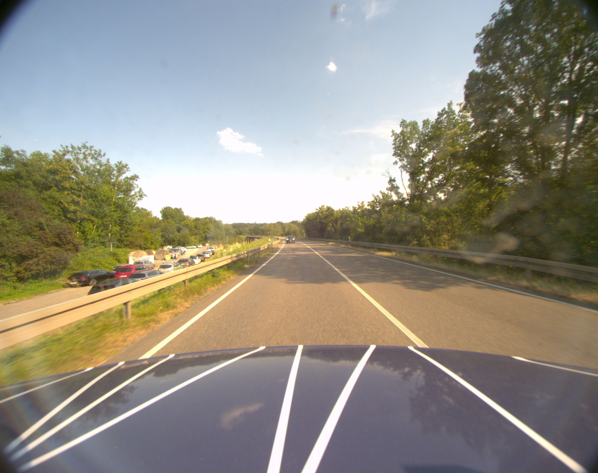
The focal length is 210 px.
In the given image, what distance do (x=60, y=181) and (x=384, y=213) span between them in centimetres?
4598

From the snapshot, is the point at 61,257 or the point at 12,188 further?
the point at 12,188

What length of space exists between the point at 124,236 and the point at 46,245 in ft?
84.2

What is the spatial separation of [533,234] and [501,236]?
55.3 inches

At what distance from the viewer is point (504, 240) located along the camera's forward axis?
8.74 metres

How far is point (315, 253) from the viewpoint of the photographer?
19.0 metres

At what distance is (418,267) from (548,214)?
15.2 ft

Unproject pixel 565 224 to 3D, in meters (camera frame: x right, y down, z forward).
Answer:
(8.58, -0.37, 6.78)

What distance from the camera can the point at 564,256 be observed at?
6.39m

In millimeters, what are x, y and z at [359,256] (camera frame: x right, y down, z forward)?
(4430, 1477, 15567)

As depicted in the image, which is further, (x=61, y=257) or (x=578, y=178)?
(x=61, y=257)

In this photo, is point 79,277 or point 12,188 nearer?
point 79,277

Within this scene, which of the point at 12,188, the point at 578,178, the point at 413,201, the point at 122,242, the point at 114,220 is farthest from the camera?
the point at 122,242

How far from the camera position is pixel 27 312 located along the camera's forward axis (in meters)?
13.5

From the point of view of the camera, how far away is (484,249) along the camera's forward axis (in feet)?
31.0

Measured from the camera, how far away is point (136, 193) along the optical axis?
44.7 metres

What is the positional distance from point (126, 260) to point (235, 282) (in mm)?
35940

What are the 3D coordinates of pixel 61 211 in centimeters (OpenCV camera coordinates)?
(-3432, -353, 3144)

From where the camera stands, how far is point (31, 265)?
1943 centimetres

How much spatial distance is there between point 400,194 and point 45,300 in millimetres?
30271

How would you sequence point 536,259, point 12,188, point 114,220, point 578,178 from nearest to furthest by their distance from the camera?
point 578,178, point 536,259, point 12,188, point 114,220

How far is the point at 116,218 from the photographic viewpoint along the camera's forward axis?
40077mm

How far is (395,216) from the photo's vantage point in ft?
78.3
